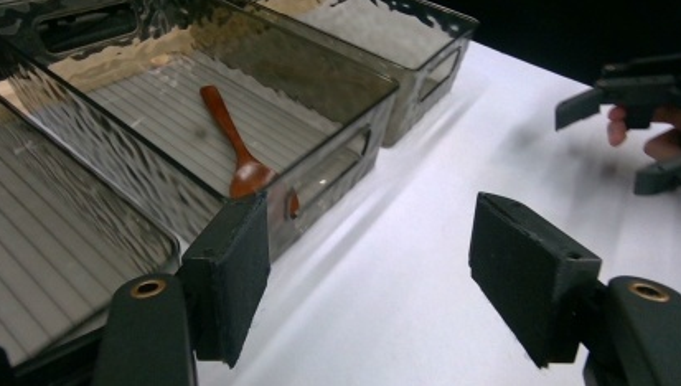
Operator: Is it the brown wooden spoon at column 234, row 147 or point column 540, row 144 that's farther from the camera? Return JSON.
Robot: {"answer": "point column 540, row 144"}
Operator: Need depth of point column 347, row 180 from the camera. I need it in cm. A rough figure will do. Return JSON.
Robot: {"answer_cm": 26}
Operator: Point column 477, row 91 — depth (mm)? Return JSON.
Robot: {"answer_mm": 414}
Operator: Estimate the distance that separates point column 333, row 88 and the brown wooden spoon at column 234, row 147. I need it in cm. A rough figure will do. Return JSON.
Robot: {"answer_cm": 9}
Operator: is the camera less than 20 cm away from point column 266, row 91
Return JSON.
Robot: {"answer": false}
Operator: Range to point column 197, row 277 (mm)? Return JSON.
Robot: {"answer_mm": 68}
